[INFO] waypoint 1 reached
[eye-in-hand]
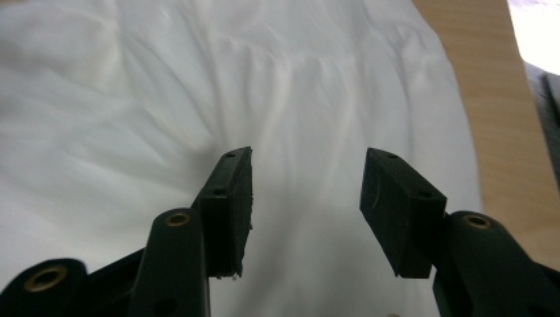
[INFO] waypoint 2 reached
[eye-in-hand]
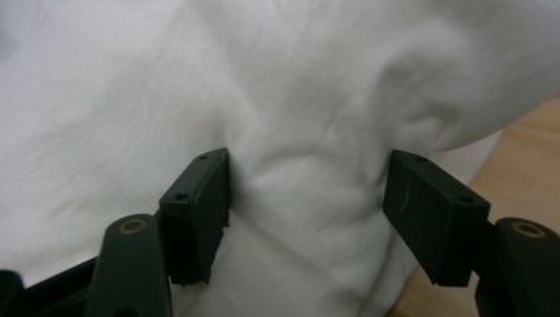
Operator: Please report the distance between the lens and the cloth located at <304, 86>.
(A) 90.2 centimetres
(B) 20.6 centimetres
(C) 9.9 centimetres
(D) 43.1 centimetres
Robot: (C) 9.9 centimetres
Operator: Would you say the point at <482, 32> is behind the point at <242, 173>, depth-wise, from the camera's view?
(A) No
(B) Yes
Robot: (A) No
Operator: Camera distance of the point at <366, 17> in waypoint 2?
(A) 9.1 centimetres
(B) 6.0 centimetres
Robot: (A) 9.1 centimetres
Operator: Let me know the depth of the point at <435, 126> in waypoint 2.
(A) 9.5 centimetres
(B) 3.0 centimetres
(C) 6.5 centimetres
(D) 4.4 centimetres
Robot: (A) 9.5 centimetres
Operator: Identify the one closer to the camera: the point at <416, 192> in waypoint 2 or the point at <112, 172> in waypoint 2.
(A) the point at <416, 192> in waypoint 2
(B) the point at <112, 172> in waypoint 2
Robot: (A) the point at <416, 192> in waypoint 2
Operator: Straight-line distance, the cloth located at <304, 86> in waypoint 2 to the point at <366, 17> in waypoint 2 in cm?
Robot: 2.9 centimetres
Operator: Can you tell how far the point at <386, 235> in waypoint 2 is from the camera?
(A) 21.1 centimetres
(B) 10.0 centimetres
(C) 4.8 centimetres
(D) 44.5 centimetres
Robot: (B) 10.0 centimetres
